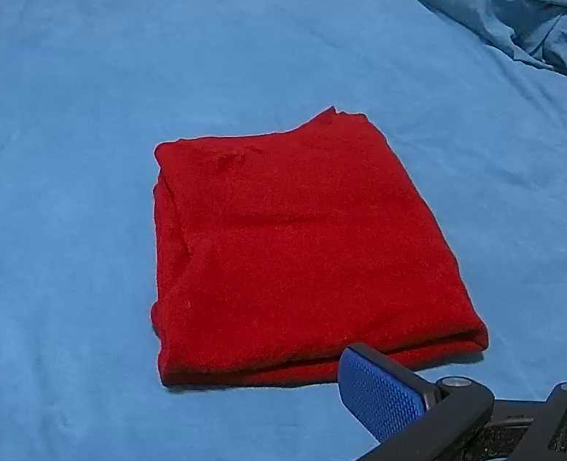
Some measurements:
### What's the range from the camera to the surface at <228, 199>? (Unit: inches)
Somewhere near 18.4 inches.

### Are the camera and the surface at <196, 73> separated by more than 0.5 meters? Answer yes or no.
Yes

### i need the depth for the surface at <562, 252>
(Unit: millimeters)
It's roughly 480 millimeters from the lens.

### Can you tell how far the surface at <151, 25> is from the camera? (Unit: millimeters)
Approximately 809 millimeters.

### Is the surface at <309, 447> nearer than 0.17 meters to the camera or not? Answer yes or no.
No

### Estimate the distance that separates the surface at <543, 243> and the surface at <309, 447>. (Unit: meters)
Just about 0.313 meters.

